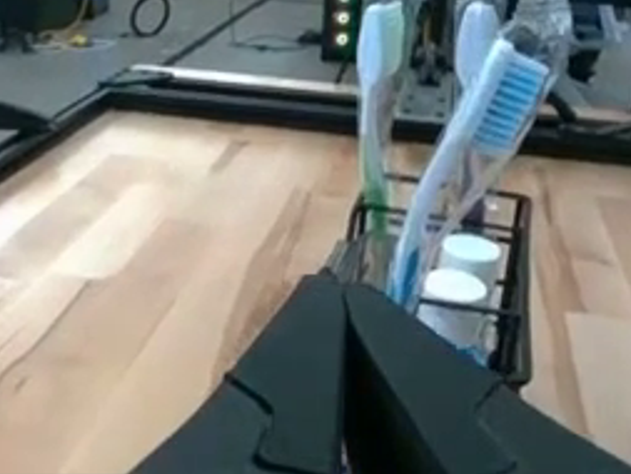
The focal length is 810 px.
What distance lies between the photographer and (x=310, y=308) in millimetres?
95

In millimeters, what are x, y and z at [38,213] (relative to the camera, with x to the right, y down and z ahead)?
(-203, -17, 580)

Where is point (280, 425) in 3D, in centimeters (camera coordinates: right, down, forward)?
(-0.3, 1.5, 6.7)

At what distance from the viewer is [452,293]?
30.8cm

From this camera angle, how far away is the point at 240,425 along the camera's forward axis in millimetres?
67

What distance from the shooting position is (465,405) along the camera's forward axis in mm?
72

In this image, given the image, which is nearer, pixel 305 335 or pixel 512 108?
pixel 305 335

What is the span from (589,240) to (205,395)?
31.7 cm

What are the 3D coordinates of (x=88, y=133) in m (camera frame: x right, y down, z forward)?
(-0.210, -0.096, 0.729)

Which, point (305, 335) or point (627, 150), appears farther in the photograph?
point (627, 150)

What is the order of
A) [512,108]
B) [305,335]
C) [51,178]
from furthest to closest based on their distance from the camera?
[51,178] → [512,108] → [305,335]

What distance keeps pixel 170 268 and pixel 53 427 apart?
157mm

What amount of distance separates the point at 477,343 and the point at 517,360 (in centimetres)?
2.0

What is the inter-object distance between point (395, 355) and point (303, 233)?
1.621 ft

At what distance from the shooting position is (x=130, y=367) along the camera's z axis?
0.427m

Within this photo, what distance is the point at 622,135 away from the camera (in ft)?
2.433

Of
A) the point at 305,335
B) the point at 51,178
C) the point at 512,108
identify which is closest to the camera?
the point at 305,335

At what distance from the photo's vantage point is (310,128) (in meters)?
0.781

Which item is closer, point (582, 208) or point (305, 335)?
point (305, 335)

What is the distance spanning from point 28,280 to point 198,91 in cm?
38.6

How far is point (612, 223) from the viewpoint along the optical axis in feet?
2.032

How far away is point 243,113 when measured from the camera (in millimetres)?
785

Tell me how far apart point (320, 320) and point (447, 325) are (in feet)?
0.725
